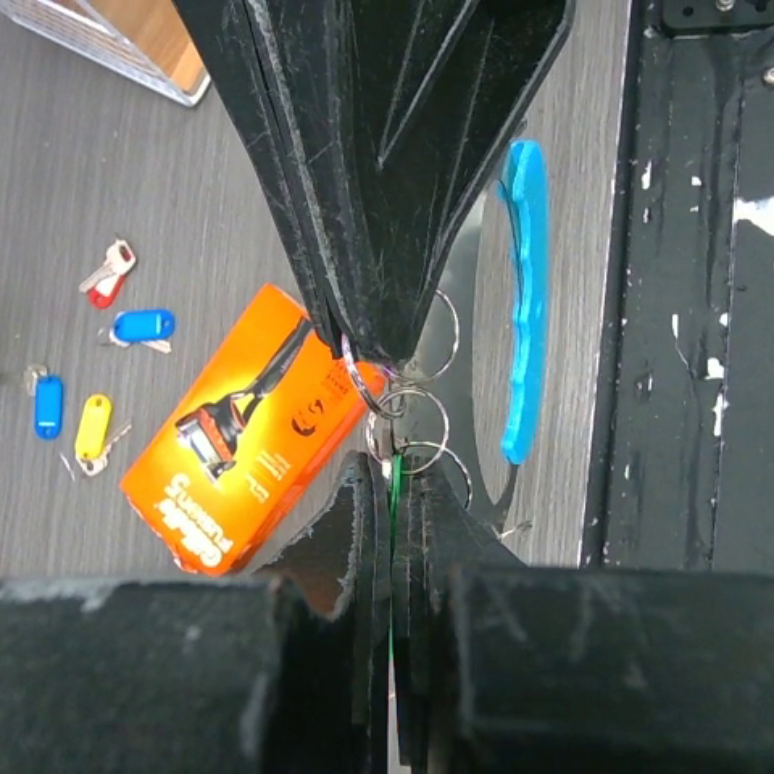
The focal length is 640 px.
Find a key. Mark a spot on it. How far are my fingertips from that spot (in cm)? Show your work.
Where the fingertips would meet: pixel (396, 468), depth ≈ 14.9 cm
Key: pixel (121, 258), depth ≈ 46.6 cm
Ahead = object depth - fingertip depth = 46.6 - 14.9 = 31.7 cm
Right of the fingertips ≈ -21.1 cm
Down from the fingertips ≈ -11.6 cm
Distance = √(ahead² + right² + down²) = √(31.7² + (-21.1)² + (-11.6)²) = 39.8 cm
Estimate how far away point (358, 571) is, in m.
0.081
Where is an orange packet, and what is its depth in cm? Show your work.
Pixel: (271, 407)
Edges: (187, 395), (306, 484)
Apparent span = √((306 - 187)² + (484 - 395)²) = 149 px
Actual span ≈ 10.2 cm
Depth = focal length · actual span / apparent span = 640 · 10.2 / 149 = 43.8 cm
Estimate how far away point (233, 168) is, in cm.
45.5
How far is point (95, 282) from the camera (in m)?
0.472
